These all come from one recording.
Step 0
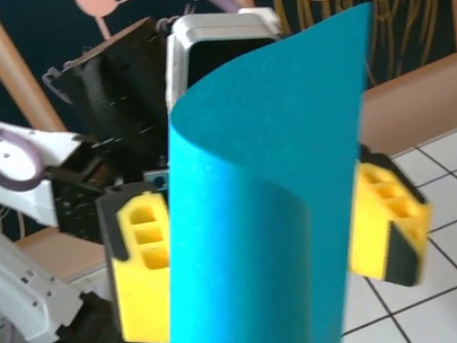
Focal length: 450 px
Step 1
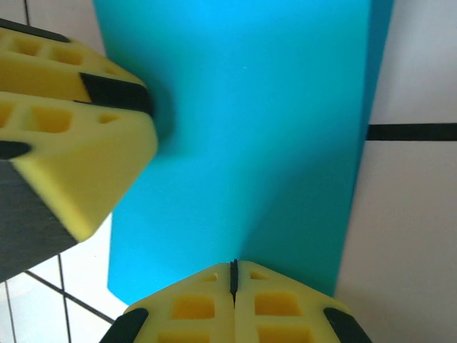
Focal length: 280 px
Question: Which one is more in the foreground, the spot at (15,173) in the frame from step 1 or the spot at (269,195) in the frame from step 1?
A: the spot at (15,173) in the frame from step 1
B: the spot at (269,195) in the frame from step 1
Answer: A

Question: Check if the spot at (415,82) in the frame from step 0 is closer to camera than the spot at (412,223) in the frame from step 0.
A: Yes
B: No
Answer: B

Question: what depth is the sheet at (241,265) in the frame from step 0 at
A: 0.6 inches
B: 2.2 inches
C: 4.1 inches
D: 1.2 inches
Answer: B

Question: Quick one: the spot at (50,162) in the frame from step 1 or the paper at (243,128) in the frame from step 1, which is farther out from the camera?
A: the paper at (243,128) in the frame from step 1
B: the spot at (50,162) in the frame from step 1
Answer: A

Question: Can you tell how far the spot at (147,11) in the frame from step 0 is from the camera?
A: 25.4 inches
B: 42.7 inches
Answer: A

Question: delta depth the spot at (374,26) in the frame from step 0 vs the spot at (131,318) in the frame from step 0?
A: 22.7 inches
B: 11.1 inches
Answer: A

